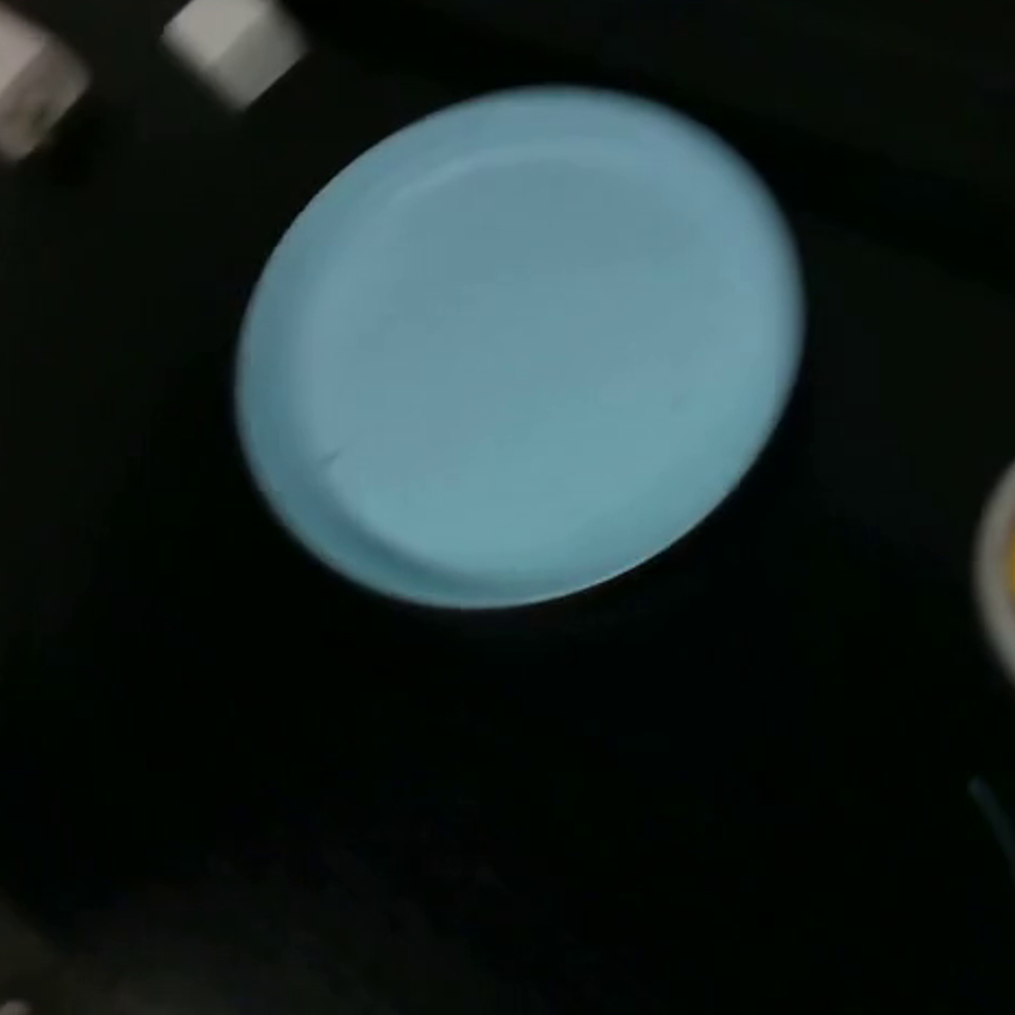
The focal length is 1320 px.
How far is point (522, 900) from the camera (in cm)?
37.9
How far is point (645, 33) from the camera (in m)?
0.466
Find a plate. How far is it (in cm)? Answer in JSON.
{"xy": [520, 339], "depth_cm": 44.3}
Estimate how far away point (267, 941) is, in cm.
39.9
